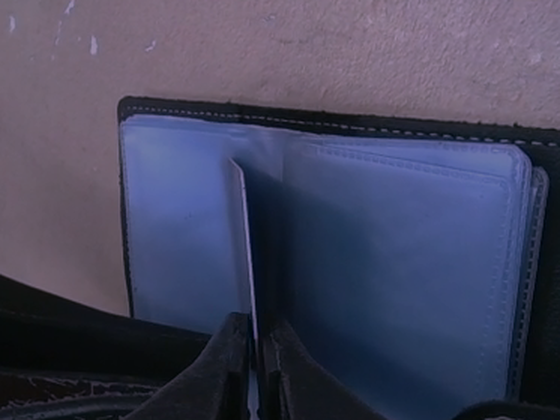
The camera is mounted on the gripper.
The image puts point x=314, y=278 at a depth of 14.8 centimeters.
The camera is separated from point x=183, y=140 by 17.8 centimeters.
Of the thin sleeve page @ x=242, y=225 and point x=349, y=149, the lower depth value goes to point x=349, y=149.
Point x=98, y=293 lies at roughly 25.1 centimeters from the camera.
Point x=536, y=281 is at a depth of 11.5 centimeters.
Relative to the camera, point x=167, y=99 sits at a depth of 19.3 centimeters.
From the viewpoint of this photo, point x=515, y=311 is 11.4 centimeters away.
